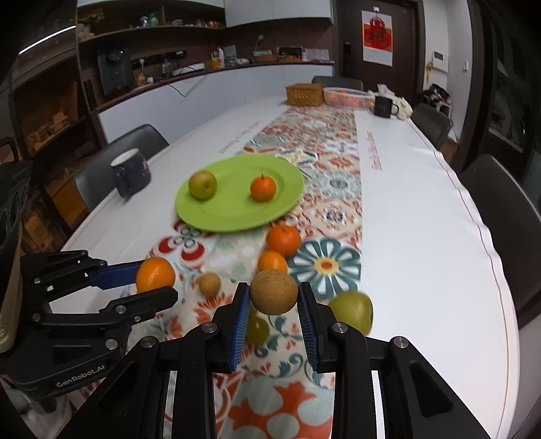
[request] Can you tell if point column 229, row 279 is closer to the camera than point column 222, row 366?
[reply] no
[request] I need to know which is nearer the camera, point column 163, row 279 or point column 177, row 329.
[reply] point column 163, row 279
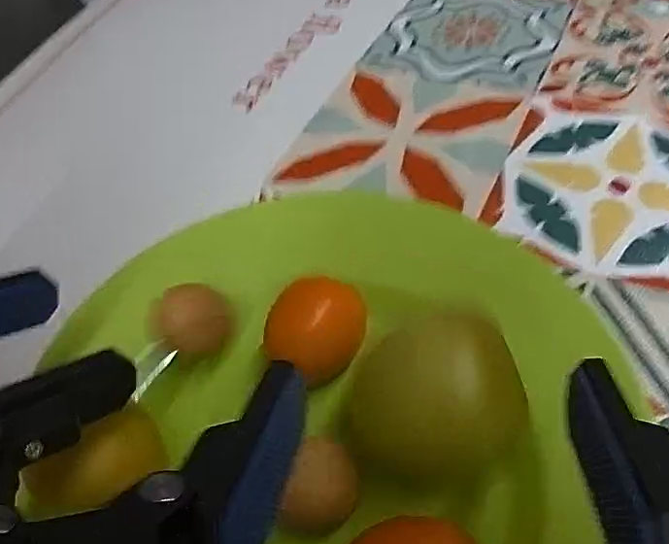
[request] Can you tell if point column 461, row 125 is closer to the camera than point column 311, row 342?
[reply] no
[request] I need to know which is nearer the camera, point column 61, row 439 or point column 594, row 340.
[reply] point column 61, row 439
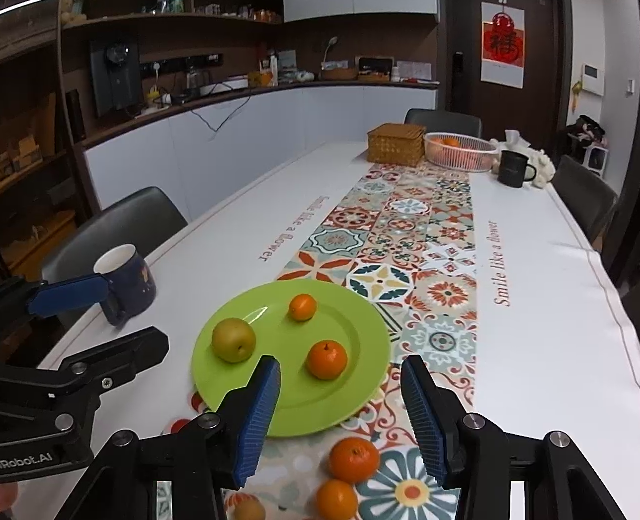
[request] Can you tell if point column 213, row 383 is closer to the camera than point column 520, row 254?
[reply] yes
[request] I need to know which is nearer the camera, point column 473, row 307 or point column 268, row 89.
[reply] point column 473, row 307
